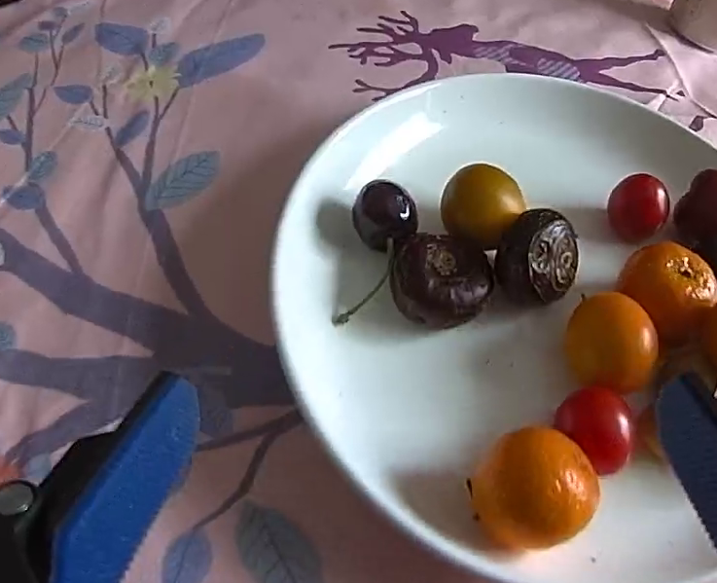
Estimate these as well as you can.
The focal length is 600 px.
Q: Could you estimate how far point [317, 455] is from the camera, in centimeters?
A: 21.1 cm
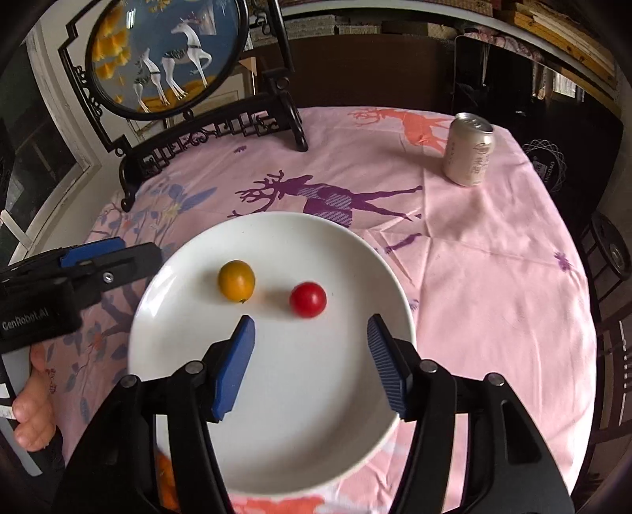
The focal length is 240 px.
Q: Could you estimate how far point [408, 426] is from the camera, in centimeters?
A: 14.4 cm
